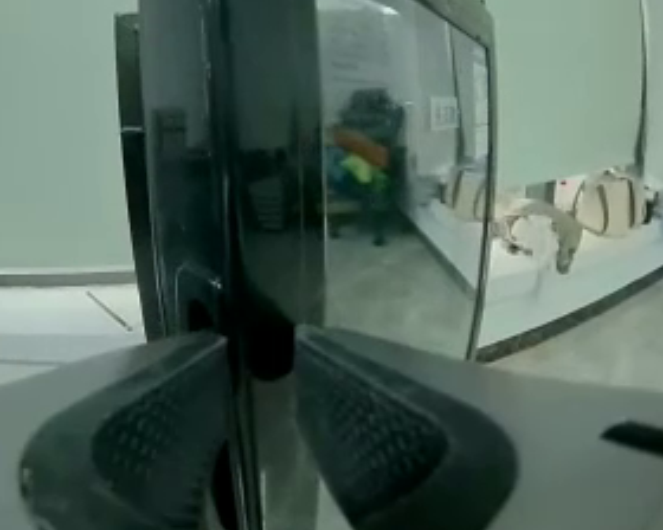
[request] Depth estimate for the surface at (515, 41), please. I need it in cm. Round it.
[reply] 118 centimeters
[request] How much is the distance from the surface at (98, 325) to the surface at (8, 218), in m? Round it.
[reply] 0.46 meters
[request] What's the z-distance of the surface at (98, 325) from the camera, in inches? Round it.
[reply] 36 inches
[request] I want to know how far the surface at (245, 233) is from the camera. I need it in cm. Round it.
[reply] 10 centimeters
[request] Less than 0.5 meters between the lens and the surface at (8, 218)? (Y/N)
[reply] N
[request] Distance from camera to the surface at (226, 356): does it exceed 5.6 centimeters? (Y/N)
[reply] Y
